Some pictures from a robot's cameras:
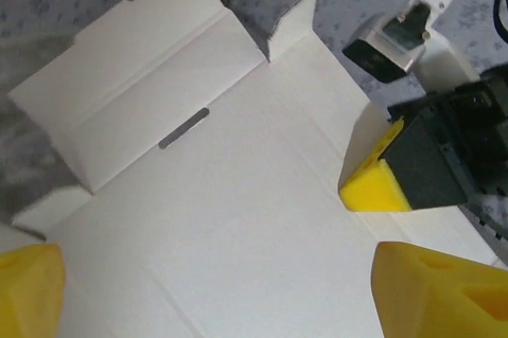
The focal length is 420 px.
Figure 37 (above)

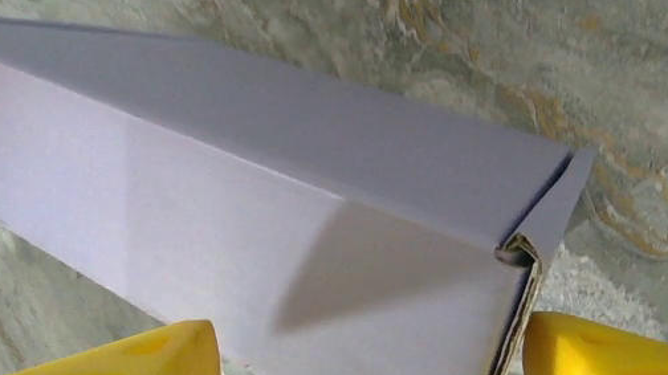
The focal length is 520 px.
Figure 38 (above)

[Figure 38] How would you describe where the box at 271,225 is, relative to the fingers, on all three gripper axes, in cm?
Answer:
To bring the fingertips to the box at 271,225, the gripper must move 1.8cm left, 1.8cm up and 1.1cm forward.
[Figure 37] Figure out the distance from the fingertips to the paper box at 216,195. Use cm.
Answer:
From the fingertips, the distance to the paper box at 216,195 comes to 16.9cm.
